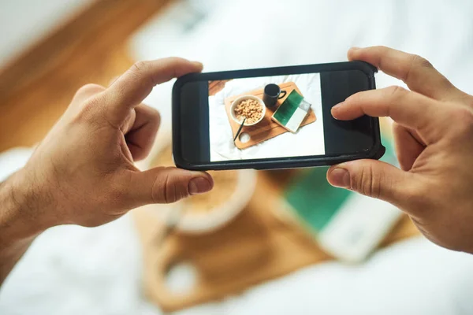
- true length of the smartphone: 140 mm
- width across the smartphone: 68 mm
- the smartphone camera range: 401 mm
